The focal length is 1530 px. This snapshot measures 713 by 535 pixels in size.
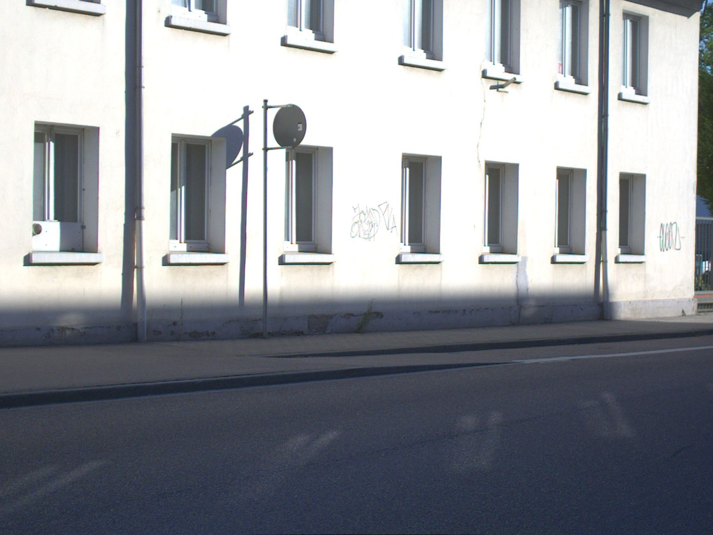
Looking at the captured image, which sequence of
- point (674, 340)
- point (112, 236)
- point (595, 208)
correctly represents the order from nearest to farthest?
point (112, 236)
point (674, 340)
point (595, 208)

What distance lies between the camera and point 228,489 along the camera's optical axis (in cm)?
930

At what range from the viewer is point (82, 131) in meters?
18.7

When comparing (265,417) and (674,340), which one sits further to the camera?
(674,340)

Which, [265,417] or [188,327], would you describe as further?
[188,327]

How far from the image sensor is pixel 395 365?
17.2 m

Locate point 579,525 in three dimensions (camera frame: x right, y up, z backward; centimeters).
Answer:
(127, -146, -868)

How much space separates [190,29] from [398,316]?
579 centimetres

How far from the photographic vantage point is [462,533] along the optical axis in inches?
325

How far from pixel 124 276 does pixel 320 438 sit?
25.3 ft

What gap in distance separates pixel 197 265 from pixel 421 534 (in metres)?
12.0

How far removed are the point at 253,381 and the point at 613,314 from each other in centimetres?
1408

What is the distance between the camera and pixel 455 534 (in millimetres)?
8172

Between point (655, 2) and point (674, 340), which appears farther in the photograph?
point (655, 2)

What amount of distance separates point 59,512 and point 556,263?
1883 cm

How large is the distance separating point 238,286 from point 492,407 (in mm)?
6725

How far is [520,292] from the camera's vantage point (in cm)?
2567

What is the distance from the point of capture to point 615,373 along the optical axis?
58.9 feet

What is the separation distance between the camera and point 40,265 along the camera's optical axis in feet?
58.7

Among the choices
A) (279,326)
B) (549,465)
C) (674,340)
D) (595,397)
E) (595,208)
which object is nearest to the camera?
(549,465)

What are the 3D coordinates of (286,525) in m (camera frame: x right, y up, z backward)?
(-0.38, -1.40, -8.33)

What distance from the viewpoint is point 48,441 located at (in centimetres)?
1108

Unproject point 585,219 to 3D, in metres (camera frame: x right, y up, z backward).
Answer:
(4.16, 0.87, -27.71)
